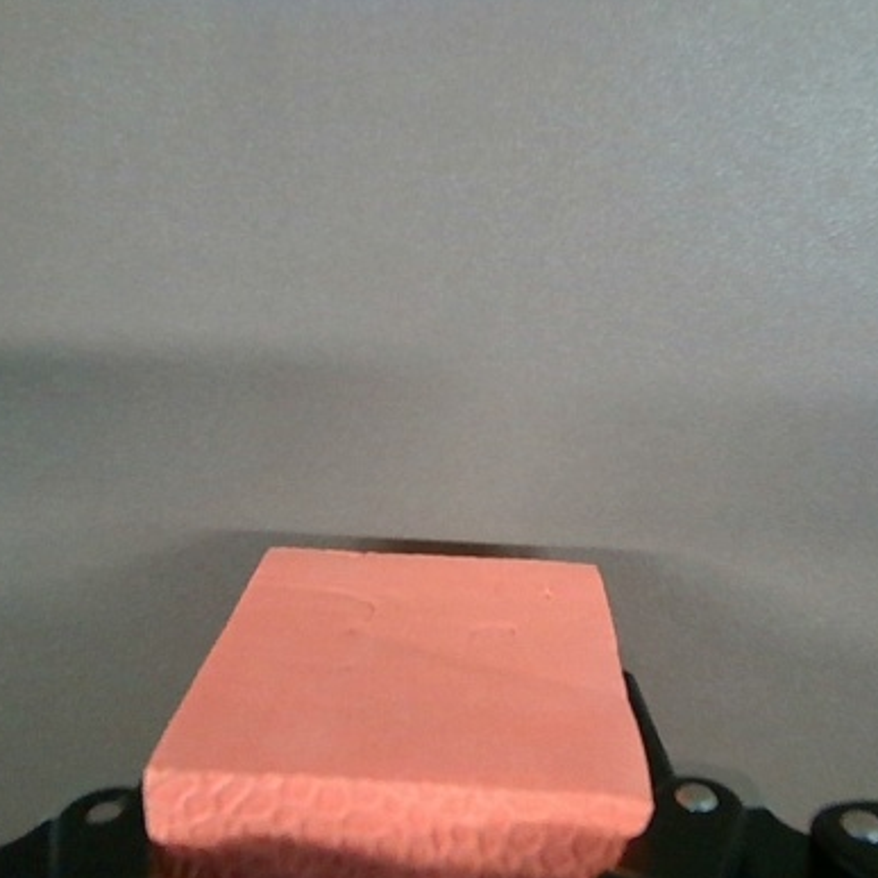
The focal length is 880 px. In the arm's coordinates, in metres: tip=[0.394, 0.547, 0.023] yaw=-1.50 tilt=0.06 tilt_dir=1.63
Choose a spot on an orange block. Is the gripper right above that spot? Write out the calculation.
Orange block: pixel (398, 745)
Going straight down, the gripper lands at: (436, 656)
Error right in the picture ≈ 0.004 m
Error up in the picture ≈ 0.023 m, ignoring height (the point only appears below the landing spot because of the viewpoint)
Picture right, in the arm's axes = (cos(yaw), sin(yaw)) = (cos(-1.50), sin(-1.50)) = (0.071, -0.997)
Picture up, in the arm's axes = (-sin(yaw), cos(yaw)) = (0.997, 0.071)
Move = error right × picture right + error up × picture up = 0.004 × (0.071, -0.997) + 0.023 × (0.997, 0.071) = (0.023, -0.002) m
New position = tip + move = (0.394, 0.547) + (0.023, -0.002) = (0.417, 0.545) m
Length of the move = √(0.023² + (-0.002)²) = 0.023 m
Lined up (within 0.02 m)? 0.023 ≥ 0.02, so no
